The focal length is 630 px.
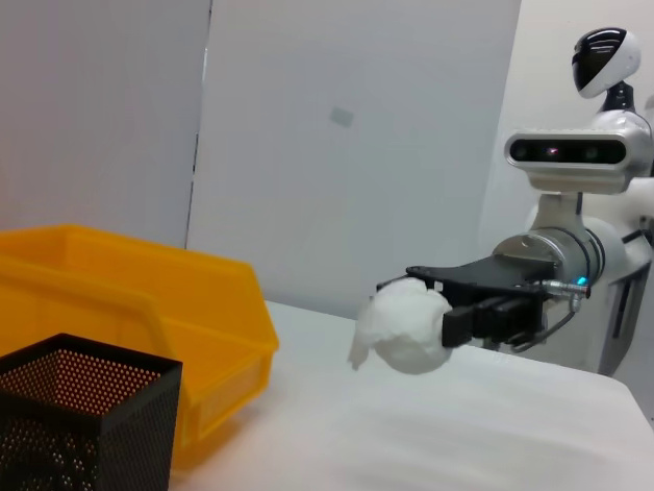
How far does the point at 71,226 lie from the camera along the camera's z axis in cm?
56.6

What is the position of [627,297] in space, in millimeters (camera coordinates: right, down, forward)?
(922, 160, 1980)

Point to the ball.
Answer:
(403, 327)

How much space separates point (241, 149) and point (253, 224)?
107 millimetres

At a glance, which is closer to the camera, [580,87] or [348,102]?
[348,102]

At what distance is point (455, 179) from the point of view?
840mm

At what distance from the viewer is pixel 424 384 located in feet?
2.16

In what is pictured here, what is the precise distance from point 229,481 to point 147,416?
0.16 m

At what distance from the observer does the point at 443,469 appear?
48.7 cm

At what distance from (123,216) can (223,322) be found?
28.7cm

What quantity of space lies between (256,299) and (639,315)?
5.801 ft

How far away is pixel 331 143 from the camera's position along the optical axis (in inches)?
34.09

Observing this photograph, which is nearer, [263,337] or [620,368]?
[263,337]

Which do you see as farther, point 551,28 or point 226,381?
point 551,28

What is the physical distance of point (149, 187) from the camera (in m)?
0.79

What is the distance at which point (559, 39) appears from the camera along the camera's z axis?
8.216ft

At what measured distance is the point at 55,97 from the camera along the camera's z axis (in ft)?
1.95

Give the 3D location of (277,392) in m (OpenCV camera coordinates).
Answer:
(-0.045, 0.135, 0.582)
